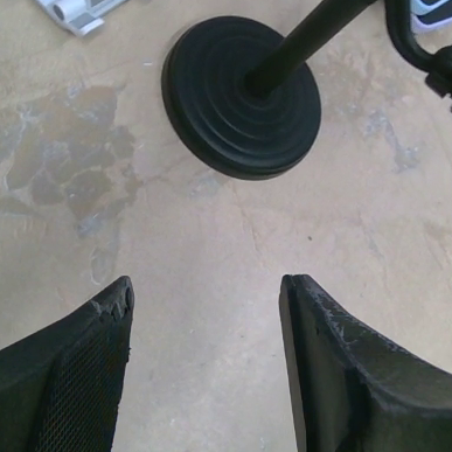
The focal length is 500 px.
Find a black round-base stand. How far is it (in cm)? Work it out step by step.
Position in the image: (248, 132)
Opposite edges: (187, 32), (294, 165)
Apparent size = √((294 - 187)² + (165 - 32)²) = 171 px
True size ≈ 10.8 cm
Depth = focal length · true size / apparent size = 500 · 10.8 / 171 = 31.6 cm
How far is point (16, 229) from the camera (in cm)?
25.3
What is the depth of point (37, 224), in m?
0.26
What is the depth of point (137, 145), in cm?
29.5
